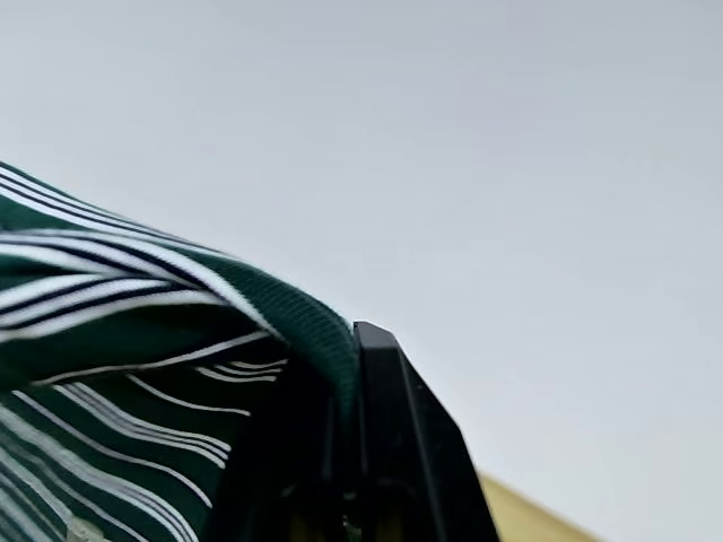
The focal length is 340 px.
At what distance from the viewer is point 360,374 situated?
0.066m

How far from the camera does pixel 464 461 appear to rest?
0.190 ft

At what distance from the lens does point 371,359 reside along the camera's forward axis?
2.64 inches

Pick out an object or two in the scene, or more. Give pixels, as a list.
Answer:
- T-shirt (112, 374)

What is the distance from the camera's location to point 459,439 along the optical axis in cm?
6.1
